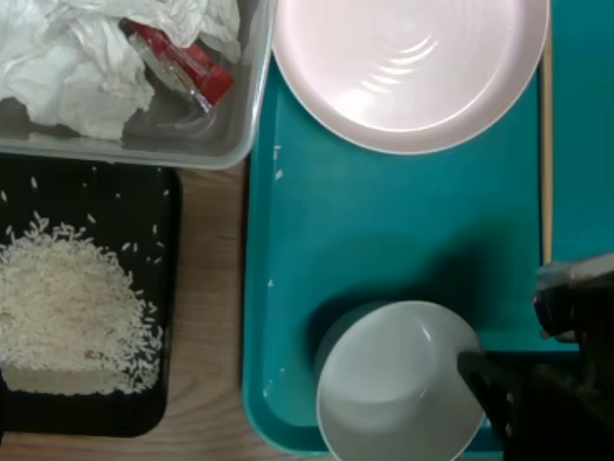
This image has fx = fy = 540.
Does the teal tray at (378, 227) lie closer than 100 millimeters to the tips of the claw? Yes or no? No.
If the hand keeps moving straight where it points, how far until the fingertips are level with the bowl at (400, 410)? Approximately 21.0 centimeters.
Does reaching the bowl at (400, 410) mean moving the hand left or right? Right.
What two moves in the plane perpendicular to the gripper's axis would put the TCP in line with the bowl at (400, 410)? Right: 9.9 centimeters, then down: 24.0 centimeters.
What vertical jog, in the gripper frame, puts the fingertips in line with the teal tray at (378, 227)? Down: 11.7 centimeters.
